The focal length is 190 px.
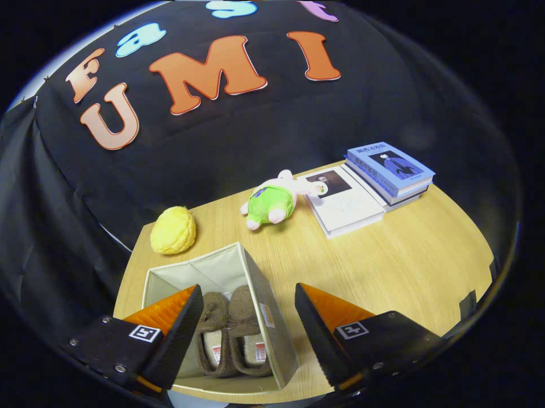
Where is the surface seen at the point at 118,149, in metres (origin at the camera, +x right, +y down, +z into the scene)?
(-0.650, -0.287, 0.565)

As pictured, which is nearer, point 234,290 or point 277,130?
point 234,290

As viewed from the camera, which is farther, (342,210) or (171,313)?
(342,210)

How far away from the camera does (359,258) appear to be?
0.367 meters

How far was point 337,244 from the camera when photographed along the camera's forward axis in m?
0.416

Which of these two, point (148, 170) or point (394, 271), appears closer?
point (394, 271)

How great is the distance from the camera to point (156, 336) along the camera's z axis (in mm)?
53

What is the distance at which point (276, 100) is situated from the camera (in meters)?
0.585

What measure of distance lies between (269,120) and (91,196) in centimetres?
102.4

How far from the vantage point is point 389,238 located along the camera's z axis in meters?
0.382

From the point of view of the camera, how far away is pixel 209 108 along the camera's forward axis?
0.561 metres

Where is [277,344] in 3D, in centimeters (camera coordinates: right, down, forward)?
(1.4, 19.3, 16.2)

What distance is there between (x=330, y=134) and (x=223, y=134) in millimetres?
429

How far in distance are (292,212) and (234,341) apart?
16.39 inches

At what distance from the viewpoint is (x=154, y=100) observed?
48.2 centimetres

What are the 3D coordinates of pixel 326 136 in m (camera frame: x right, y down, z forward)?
(0.229, -0.321, 0.706)

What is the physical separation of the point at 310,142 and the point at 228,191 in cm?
43.0

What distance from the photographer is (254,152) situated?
71.0 cm

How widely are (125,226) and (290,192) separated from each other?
98.6 centimetres

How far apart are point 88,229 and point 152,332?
1.065 metres

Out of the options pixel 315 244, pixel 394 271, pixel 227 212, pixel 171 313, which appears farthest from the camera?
pixel 227 212

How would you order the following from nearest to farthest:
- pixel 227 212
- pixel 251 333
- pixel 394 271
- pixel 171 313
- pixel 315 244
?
pixel 171 313
pixel 251 333
pixel 394 271
pixel 315 244
pixel 227 212

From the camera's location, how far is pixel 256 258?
441 millimetres
